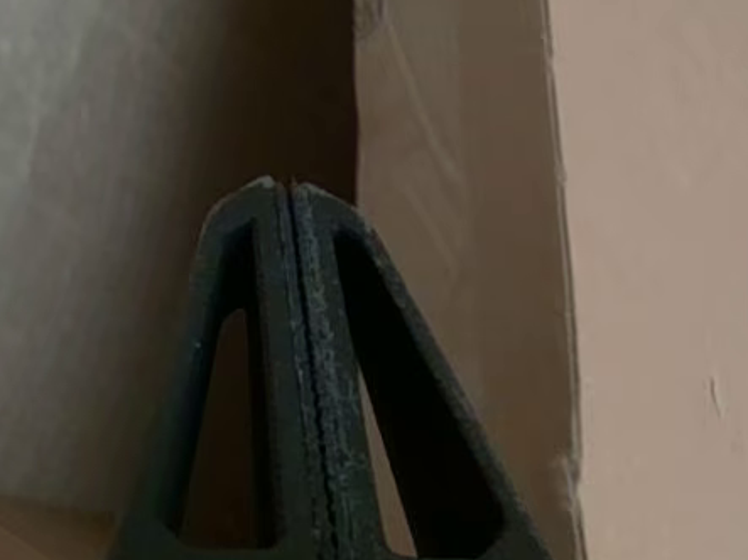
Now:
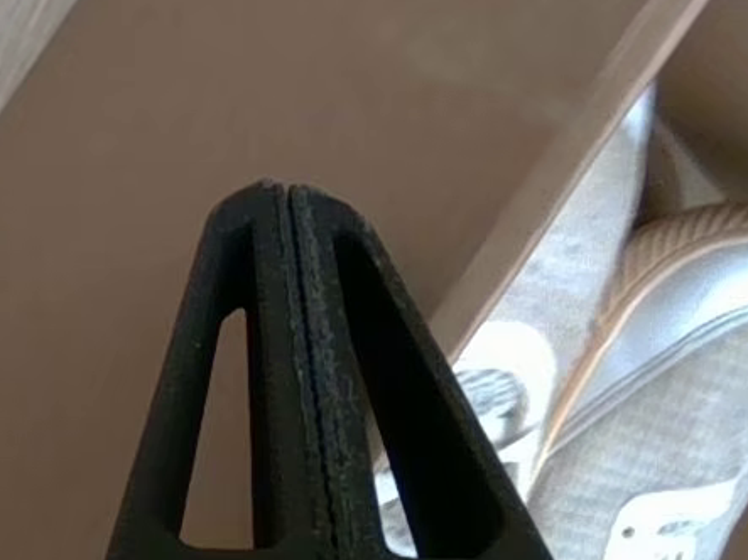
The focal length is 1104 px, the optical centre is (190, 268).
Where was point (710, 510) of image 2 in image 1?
out of view
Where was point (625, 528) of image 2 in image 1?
out of view
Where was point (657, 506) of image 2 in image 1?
out of view
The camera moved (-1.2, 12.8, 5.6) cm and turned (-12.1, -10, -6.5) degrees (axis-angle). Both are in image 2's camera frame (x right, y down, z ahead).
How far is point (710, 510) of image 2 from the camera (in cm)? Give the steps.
In image 1: out of view, so can't triangulate
Depth ≈ 23.4 cm
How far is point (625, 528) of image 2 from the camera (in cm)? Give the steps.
In image 1: out of view, so can't triangulate
Depth ≈ 22.5 cm
